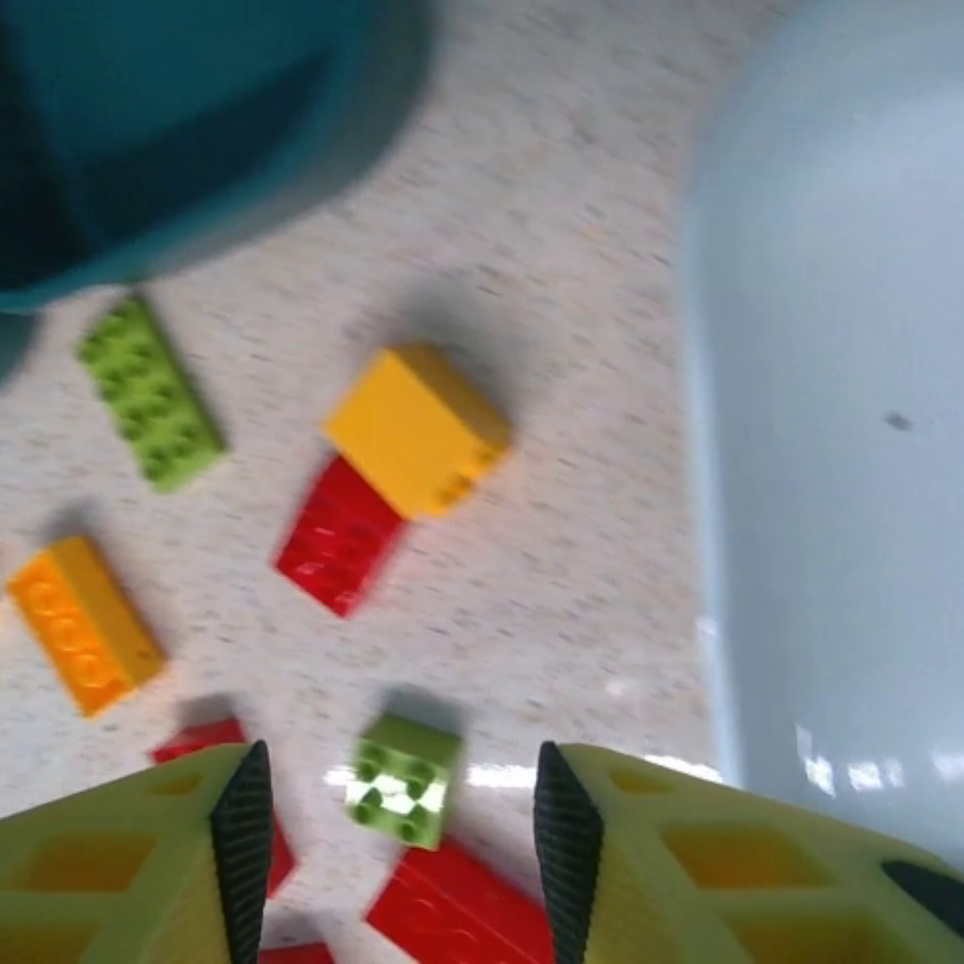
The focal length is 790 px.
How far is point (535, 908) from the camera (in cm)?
25.3
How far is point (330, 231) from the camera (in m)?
0.245
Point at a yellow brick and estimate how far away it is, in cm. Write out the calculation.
Location: (412, 426)
Edges: (363, 374), (472, 487)
Size in pixels = sqrt((472 - 363)**2 + (487 - 374)**2) = 157 px
True size ~ 4.3 cm
Depth = focal length * true size / size in pixels = 790 * 4.3 / 157 = 21.6 cm
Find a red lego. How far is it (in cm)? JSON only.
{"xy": [442, 908], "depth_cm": 25.2}
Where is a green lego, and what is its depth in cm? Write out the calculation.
Location: (143, 386)
Edges: (106, 318), (193, 474)
Size in pixels = sqrt((193 - 106)**2 + (474 - 318)**2) = 179 px
True size ~ 6.3 cm
Depth = focal length * true size / size in pixels = 790 * 6.3 / 179 = 27.8 cm
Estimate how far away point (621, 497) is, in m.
0.226
